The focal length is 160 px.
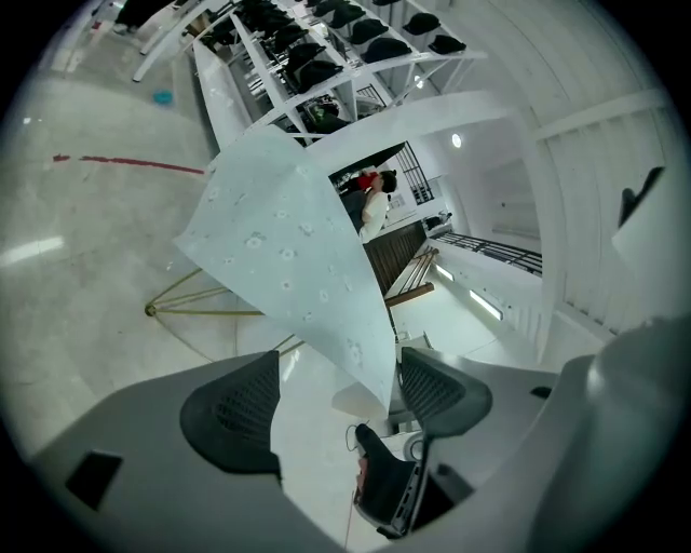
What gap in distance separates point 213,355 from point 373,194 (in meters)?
1.638

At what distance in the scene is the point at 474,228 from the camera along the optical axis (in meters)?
5.960

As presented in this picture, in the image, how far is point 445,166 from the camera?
570.1cm

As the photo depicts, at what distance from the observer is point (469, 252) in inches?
140.02

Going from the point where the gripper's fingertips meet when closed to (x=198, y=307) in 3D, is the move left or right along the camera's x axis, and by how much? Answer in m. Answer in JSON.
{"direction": "left", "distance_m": 0.602}

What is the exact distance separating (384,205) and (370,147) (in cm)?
55.3

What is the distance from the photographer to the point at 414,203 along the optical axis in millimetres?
6205

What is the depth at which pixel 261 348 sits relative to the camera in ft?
2.378

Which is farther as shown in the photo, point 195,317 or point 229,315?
point 229,315

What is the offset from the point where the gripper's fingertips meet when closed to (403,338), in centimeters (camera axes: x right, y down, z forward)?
(141.7, 152.0, 356.3)

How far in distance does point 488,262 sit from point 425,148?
5667 mm

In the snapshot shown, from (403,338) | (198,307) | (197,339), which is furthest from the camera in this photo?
(403,338)

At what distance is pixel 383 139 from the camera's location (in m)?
1.041

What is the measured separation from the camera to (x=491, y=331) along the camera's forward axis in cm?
268.4

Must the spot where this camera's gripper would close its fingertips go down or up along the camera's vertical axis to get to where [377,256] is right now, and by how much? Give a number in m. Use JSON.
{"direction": "up", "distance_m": 0.441}

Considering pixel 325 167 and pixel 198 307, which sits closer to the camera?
pixel 198 307

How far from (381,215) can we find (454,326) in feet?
11.192

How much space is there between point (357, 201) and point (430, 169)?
6.794 metres

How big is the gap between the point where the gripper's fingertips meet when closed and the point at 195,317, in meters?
0.703

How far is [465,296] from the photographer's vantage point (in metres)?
3.951

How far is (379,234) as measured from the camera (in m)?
3.030

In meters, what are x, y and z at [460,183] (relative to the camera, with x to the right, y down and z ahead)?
(4.875, -3.791, 5.520)

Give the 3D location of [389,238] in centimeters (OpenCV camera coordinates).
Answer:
(88.2, -69.0, 310.3)

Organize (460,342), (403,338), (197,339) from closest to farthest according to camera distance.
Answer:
(197,339) < (460,342) < (403,338)

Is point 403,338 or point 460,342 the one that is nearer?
point 460,342

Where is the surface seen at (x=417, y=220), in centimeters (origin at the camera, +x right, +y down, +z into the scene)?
(140.9, -101.3, 292.8)

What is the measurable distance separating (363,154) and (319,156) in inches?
14.18
